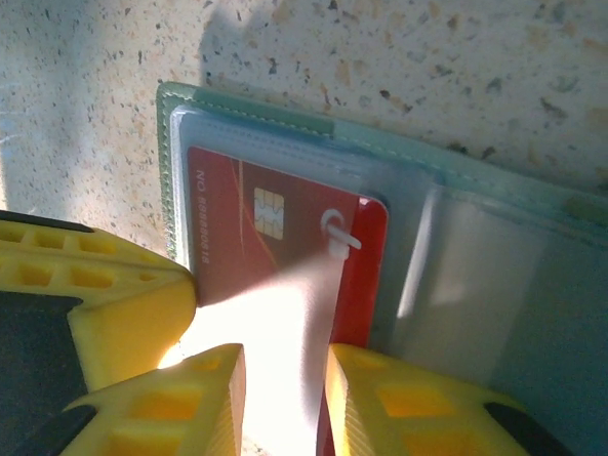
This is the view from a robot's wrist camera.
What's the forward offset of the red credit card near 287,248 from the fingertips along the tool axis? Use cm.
0.9 centimetres.

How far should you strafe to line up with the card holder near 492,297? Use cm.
3.4 centimetres to the right.

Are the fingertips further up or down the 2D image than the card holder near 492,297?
Down.

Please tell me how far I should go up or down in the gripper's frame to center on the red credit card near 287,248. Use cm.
2.6 centimetres up.

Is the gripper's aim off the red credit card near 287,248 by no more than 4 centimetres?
Yes.

